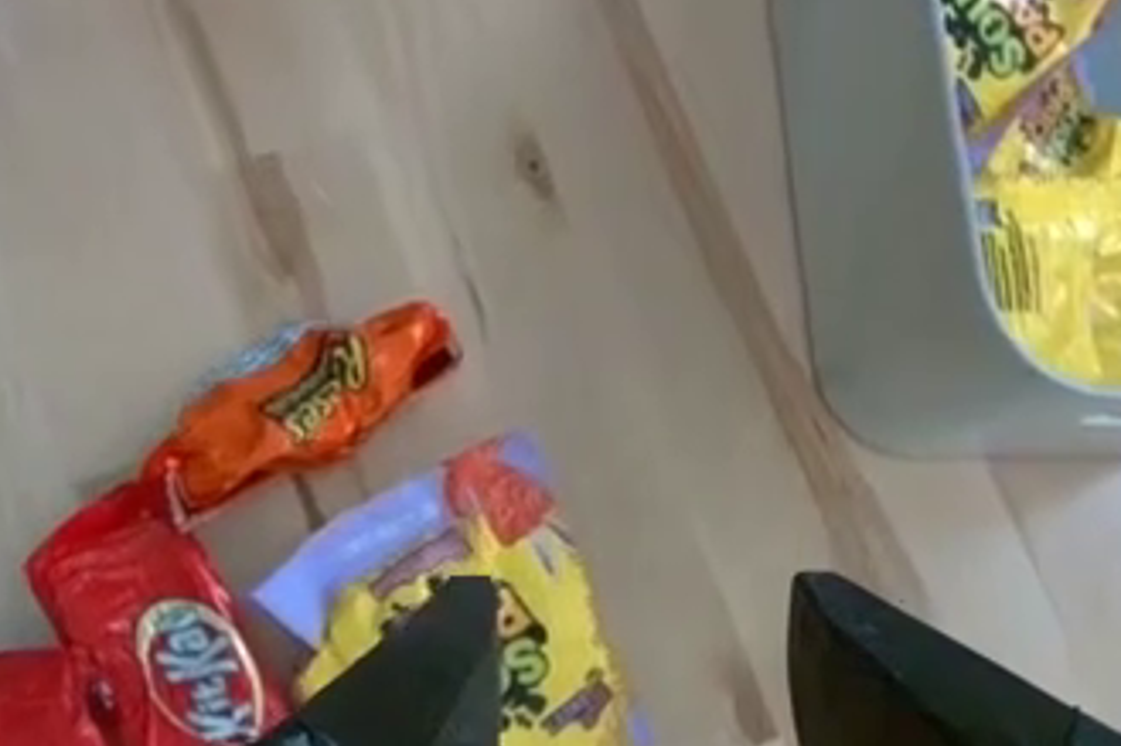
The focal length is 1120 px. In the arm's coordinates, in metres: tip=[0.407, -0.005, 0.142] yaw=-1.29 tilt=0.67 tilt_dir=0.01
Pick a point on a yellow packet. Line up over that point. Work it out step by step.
Yellow packet: pixel (567, 713)
Going straight down, the gripper lands at: (477, 710)
Gap right in the picture ≈ 0.019 m
Gap up in the picture ≈ -0.001 m
Picture right, in the arm's axes = (cos(yaw), sin(yaw)) = (cos(-1.29), sin(-1.29)) = (0.277, -0.961)
Picture up, in the arm's axes = (-sin(yaw), cos(yaw)) = (0.961, 0.277)
Move = gap right · picture right + gap up · picture up = 0.019 · (0.277, -0.961) + (-0.001) · (0.961, 0.277) = (0.004, -0.019) m
Goal = tip + move = (0.407, -0.005) + (0.004, -0.019) = (0.411, -0.024) m
Distance to move = √(0.004² + (-0.019)²) = 0.019 m
Lined up to begin with (within 0.02 m)? 0.019 < 0.02, so yes
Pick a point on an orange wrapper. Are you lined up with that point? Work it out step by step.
Orange wrapper: pixel (311, 386)
Going straight down, the gripper lands at: (477, 710)
Gap right in the picture ≈ -0.040 m
Gap up in the picture ≈ 0.067 m
Picture right, in the arm's axes = (cos(yaw), sin(yaw)) = (cos(-1.29), sin(-1.29)) = (0.277, -0.961)
Picture up, in the arm's axes = (-sin(yaw), cos(yaw)) = (0.961, 0.277)
Move = gap right · picture right + gap up · picture up = -0.040 · (0.277, -0.961) + 0.067 · (0.961, 0.277) = (0.053, 0.057) m
Goal = tip + move = (0.407, -0.005) + (0.053, 0.057) = (0.460, 0.052) m
Distance to move = √(0.053² + 0.057²) = 0.078 m
Lined up (within 0.02 m)? 0.078 ≥ 0.02, so no
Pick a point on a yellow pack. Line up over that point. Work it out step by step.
Yellow pack: pixel (1105, 277)
Going straight down, the gripper lands at: (477, 710)
Gap right in the picture ≈ 0.165 m
Gap up in the picture ≈ 0.115 m
Picture right, in the arm's axes = (cos(yaw), sin(yaw)) = (cos(-1.29), sin(-1.29)) = (0.277, -0.961)
Picture up, in the arm's axes = (-sin(yaw), cos(yaw)) = (0.961, 0.277)
Move = gap right · picture right + gap up · picture up = 0.165 · (0.277, -0.961) + 0.115 · (0.961, 0.277) = (0.156, -0.127) m
Goal = tip + move = (0.407, -0.005) + (0.156, -0.127) = (0.563, -0.132) m
Distance to move = √(0.156² + (-0.127)²) = 0.201 m
Lined up to begin with (within 0.02 m)? 0.201 ≥ 0.02, so no
